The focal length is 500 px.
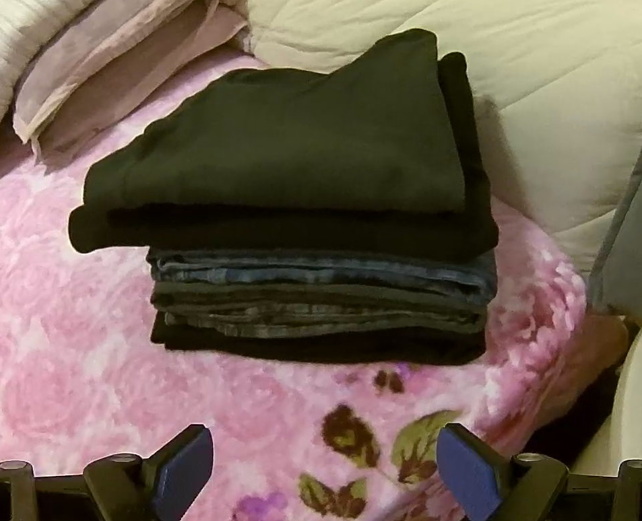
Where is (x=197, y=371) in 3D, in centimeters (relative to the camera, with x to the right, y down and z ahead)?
(-11.9, 10.6, 46.6)

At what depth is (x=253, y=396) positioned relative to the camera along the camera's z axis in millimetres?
441

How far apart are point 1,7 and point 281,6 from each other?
535 millimetres

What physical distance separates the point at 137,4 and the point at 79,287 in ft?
1.611

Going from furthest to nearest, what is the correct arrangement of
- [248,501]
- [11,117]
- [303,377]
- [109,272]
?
[11,117], [109,272], [303,377], [248,501]

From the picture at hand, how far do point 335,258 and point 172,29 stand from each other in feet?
2.033

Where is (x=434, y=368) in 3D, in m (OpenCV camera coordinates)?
(0.103, 0.097, 0.439)

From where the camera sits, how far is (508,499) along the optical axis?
73mm

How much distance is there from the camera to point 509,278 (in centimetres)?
47.9

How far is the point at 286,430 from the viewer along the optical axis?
0.417 m

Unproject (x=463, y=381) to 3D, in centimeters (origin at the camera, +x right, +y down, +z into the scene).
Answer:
(12.7, 10.5, 42.3)

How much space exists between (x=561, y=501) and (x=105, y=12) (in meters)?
0.893

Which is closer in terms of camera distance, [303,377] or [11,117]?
[303,377]

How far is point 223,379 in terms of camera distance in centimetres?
45.8

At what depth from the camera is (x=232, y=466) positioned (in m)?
0.398

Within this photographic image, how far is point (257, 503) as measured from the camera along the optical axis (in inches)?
14.79

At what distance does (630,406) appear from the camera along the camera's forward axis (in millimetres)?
365

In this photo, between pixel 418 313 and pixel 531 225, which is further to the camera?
pixel 531 225

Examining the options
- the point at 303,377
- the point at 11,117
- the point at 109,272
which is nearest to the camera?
the point at 303,377

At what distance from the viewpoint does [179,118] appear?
47.4cm

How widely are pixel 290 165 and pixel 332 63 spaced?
349 millimetres

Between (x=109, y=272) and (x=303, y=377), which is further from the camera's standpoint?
(x=109, y=272)

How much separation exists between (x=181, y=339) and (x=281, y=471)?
0.169m
